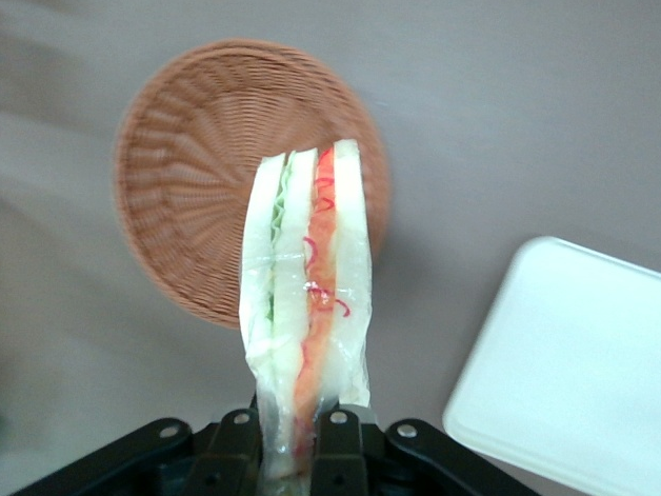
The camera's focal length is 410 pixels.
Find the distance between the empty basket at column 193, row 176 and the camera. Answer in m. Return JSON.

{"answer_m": 0.47}

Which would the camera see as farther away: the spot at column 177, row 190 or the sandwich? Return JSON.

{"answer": "spot at column 177, row 190"}

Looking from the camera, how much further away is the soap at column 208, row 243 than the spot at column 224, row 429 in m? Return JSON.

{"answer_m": null}

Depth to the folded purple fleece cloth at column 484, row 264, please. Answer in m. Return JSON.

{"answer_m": null}

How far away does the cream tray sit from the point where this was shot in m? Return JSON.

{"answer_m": 0.45}

